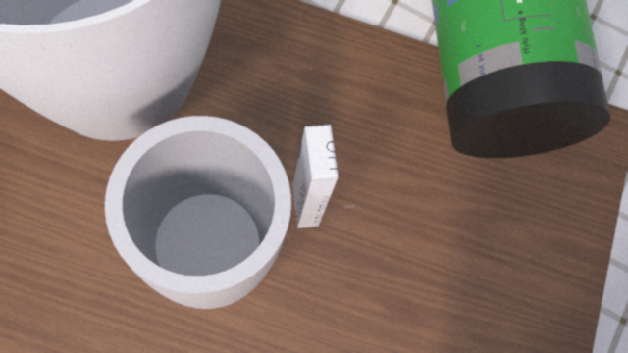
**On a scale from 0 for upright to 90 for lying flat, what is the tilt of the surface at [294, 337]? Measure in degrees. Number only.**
90

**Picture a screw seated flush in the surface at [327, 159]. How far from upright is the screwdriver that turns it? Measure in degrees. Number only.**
0

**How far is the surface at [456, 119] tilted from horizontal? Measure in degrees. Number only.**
83

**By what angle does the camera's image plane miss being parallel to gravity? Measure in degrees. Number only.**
71

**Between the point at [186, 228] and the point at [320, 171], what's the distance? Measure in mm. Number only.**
74

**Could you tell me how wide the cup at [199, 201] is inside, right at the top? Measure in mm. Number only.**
45

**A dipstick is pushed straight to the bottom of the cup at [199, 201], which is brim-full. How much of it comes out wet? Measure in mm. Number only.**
57

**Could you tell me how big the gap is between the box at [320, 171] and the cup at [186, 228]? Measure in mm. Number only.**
7

